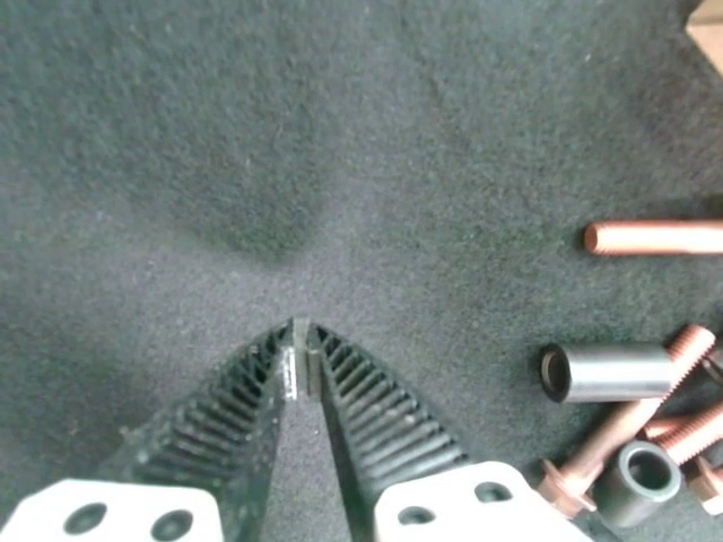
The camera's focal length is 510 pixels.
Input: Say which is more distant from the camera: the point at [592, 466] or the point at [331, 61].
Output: The point at [592, 466].
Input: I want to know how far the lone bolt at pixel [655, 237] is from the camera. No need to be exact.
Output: ~151 millimeters.
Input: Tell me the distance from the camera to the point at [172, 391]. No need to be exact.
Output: ~160 millimeters.
